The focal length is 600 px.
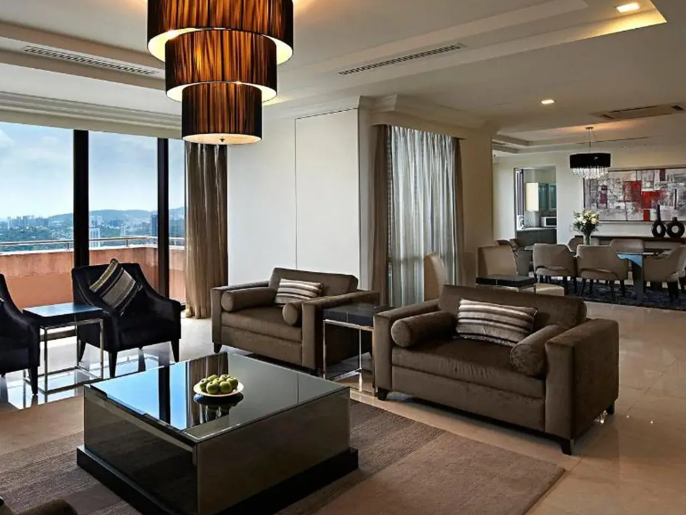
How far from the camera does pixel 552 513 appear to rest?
282 centimetres

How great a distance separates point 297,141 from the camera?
6.81 m

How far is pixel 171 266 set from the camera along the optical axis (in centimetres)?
768

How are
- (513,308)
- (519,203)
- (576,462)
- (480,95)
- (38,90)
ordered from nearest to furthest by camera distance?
(576,462) → (513,308) → (38,90) → (480,95) → (519,203)

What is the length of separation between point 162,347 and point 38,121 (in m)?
2.63

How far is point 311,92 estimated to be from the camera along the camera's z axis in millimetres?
6164

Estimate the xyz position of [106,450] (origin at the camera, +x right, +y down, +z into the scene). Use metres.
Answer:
(-1.21, 0.99, 2.95)

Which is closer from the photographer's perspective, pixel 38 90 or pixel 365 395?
pixel 365 395

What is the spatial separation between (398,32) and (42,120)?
3720 mm

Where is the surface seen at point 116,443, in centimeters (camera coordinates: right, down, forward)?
(-115, 94, 293)

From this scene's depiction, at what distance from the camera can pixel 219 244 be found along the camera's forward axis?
7.76 m

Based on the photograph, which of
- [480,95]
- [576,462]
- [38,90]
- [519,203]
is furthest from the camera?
[519,203]

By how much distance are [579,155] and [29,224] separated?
26.6 ft

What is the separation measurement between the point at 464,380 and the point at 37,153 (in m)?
4.91

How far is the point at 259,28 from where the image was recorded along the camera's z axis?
2.99m

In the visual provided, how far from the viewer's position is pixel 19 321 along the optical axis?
13.7 feet

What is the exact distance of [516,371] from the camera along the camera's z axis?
11.9 feet

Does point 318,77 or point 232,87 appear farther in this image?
point 318,77

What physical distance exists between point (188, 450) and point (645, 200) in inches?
446

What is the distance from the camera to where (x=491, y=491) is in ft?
9.76

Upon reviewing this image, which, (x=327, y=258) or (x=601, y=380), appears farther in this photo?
(x=327, y=258)

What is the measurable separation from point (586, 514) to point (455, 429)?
1.05 meters

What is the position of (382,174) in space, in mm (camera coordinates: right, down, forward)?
(386, -883, 6559)
